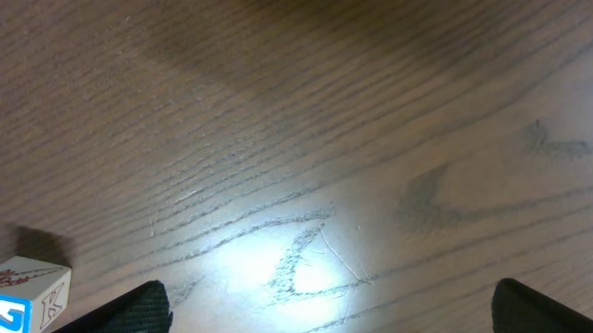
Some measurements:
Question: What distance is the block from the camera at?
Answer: It's 17.0 cm away.

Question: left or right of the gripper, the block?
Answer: Left for the block.

